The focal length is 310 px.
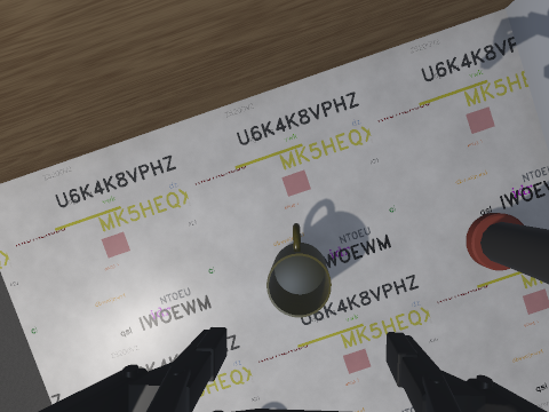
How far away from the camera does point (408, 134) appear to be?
1.580ft

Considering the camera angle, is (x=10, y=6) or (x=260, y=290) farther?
(x=260, y=290)

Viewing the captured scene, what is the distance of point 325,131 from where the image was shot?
494mm

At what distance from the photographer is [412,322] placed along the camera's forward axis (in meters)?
0.495

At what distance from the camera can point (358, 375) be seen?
0.508 metres

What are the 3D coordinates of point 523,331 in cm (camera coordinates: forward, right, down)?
(47.9, 40.7, 20.5)

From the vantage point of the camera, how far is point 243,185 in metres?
0.511

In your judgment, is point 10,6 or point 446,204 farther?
point 446,204

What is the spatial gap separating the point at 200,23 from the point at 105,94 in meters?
0.145

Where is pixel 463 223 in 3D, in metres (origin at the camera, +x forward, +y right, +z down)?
(0.480, 0.305, 0.028)

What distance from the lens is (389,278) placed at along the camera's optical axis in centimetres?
49.5

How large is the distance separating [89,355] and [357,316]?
0.444 m

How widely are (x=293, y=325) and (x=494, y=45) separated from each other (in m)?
0.548

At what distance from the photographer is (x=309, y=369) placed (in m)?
0.515

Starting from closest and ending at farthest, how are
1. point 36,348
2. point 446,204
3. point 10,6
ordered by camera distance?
point 10,6 → point 446,204 → point 36,348

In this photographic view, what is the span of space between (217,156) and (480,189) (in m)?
0.424

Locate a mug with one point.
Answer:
[299,278]

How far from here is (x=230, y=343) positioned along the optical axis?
20.67 inches
